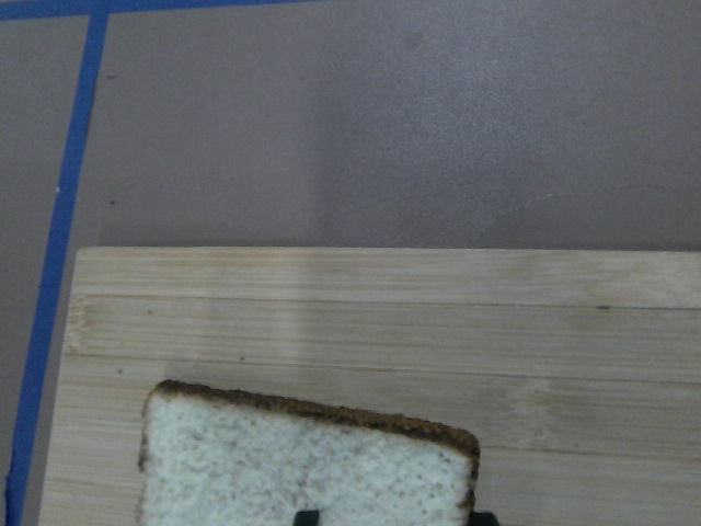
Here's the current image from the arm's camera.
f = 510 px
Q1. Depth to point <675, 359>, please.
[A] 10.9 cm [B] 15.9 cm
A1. [B] 15.9 cm

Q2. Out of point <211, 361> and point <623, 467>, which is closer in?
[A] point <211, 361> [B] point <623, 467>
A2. [B] point <623, 467>

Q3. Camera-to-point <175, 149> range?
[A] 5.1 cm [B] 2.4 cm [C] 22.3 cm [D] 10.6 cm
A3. [C] 22.3 cm

